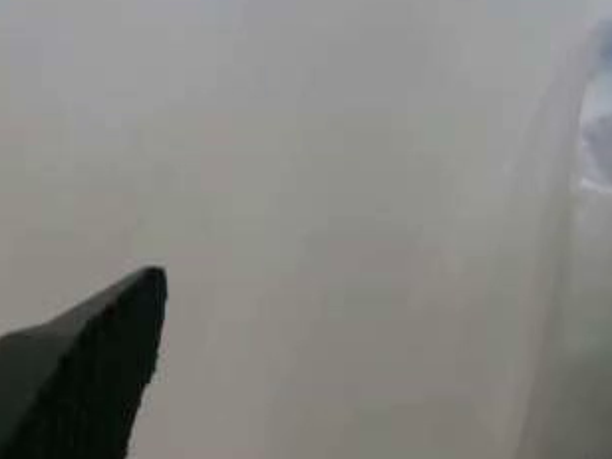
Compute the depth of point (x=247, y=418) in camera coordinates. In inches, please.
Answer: Roughly 20.0 inches
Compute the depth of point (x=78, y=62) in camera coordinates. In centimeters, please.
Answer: Roughly 48.3 centimeters
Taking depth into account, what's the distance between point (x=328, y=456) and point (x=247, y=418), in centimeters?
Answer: Roughly 6.8 centimeters
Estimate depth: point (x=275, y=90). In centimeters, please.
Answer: Roughly 46.6 centimeters
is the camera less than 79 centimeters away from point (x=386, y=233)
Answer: Yep
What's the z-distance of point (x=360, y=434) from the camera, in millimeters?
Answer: Roughly 498 millimeters
